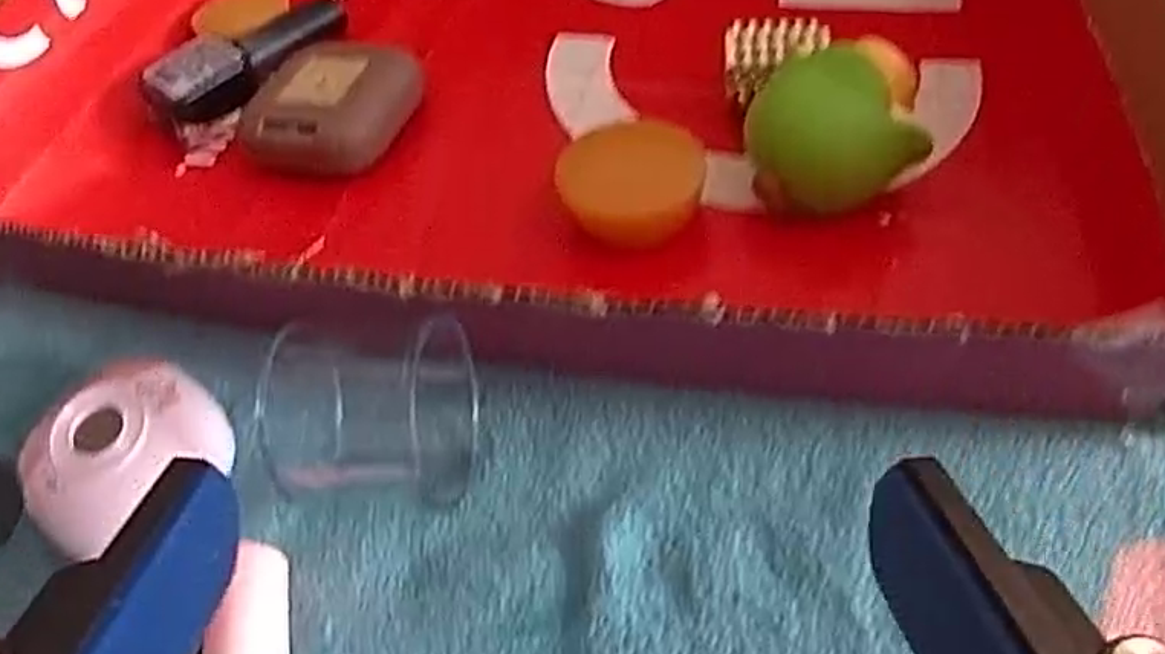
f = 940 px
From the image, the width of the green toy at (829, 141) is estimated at 0.040m.
